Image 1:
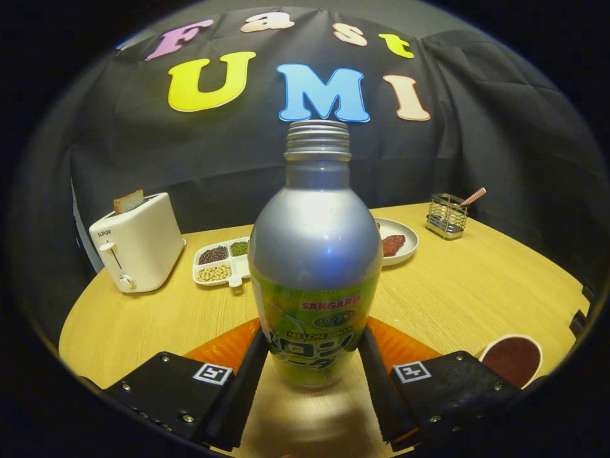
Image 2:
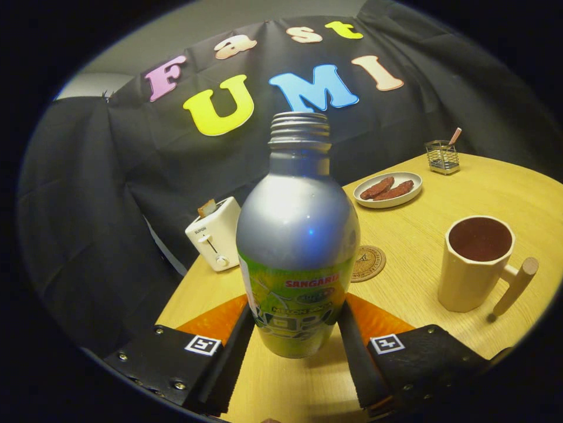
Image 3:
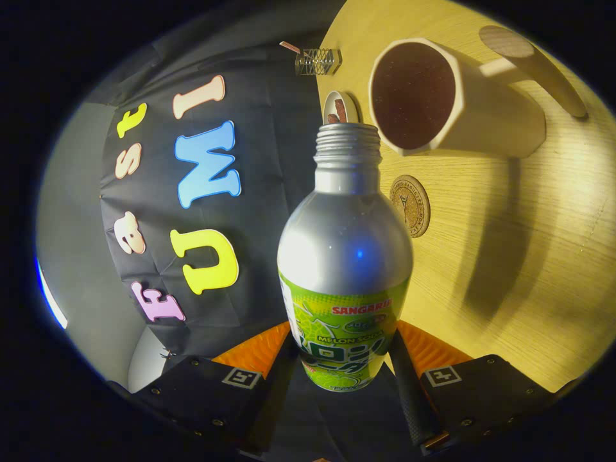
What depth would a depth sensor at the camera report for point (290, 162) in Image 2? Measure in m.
0.082 m.

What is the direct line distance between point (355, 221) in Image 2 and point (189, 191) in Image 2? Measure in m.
0.843 m.

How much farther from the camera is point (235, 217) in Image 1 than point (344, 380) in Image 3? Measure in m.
0.523 m.

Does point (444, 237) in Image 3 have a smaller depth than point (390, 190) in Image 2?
Yes.

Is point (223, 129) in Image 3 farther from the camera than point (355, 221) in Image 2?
Yes.

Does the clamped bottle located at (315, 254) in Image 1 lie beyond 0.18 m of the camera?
No.

